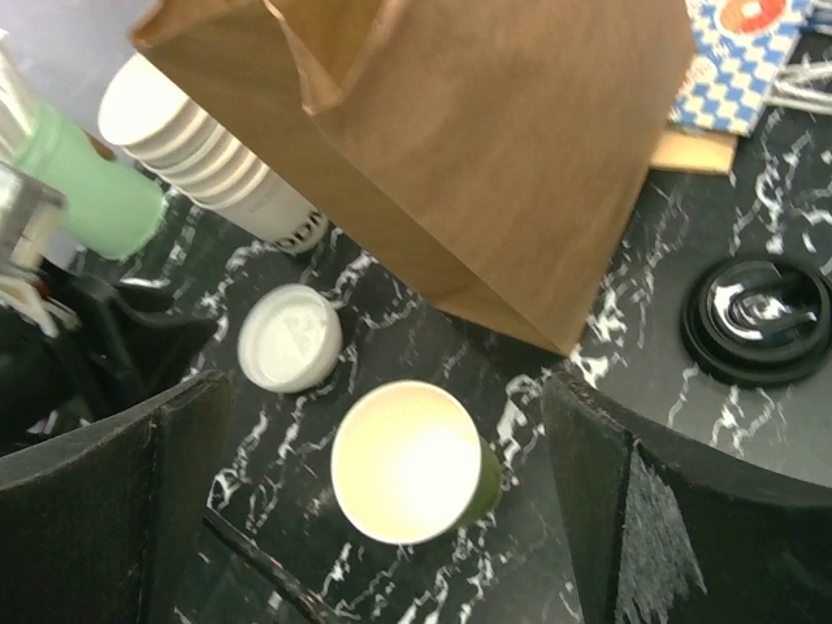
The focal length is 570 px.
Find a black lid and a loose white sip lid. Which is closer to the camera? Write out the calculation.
Black lid: at (761, 319), depth ≈ 34.3 cm
Loose white sip lid: at (289, 338), depth ≈ 48.9 cm
Compare the depths: 34.3 < 48.9
Answer: black lid
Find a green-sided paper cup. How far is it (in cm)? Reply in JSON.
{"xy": [412, 462], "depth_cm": 31.8}
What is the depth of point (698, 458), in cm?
8.7
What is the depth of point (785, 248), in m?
0.38
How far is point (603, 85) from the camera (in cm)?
27.2
